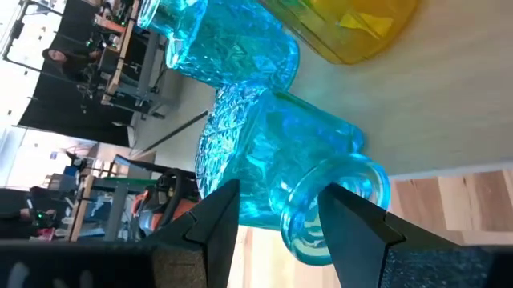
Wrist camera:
> Checking alignment: is the blue vase at (276, 145) within 3 cm of the gripper's pointing line? Reply YES or NO.
YES
> To come in line with the gripper, should the yellow vase at (348, 28) be moved right or left in this photo?
left
> In this photo, which way must the yellow vase at (348, 28) travel vertically to reach the blue vase at (276, 145): up or down?
down
> In the direction the gripper is pointing, would moving 6 cm take the fingertips beyond the yellow vase at (348, 28)? Reply YES or NO.
YES
